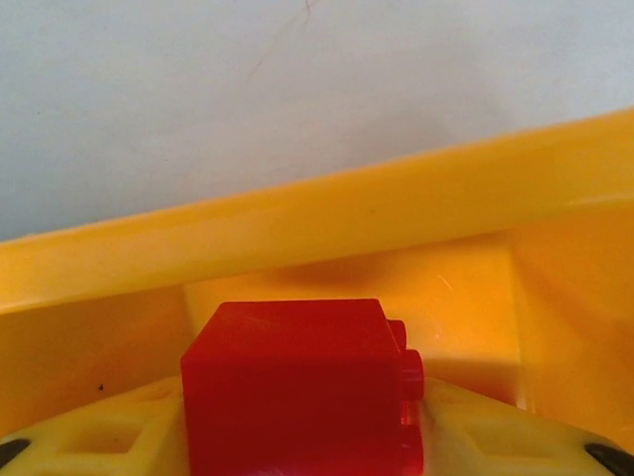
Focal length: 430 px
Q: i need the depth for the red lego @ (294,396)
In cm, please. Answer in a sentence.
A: The estimated depth of the red lego @ (294,396) from the camera is 7.4 centimeters.
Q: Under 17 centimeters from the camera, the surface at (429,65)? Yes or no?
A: Yes
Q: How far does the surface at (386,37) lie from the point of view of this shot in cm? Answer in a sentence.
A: The image puts the surface at (386,37) at a depth of 11.7 centimeters.
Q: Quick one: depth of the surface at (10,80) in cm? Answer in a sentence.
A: The estimated depth of the surface at (10,80) from the camera is 13.7 centimeters.
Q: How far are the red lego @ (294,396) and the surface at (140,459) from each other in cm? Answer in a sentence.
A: Measured in 3D, the distance from the red lego @ (294,396) to the surface at (140,459) is 2.6 centimeters.
